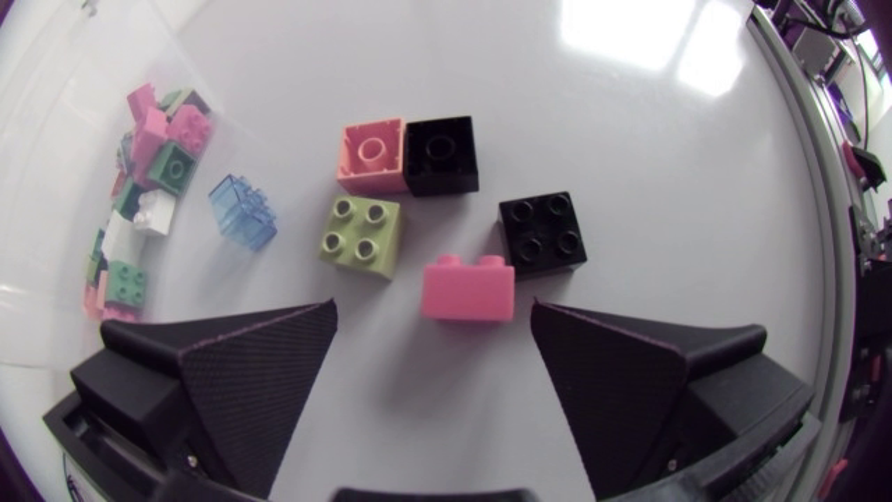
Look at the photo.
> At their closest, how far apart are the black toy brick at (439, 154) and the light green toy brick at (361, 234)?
0.3 inches
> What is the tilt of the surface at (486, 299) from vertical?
89 deg
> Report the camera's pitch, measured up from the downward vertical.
16 deg
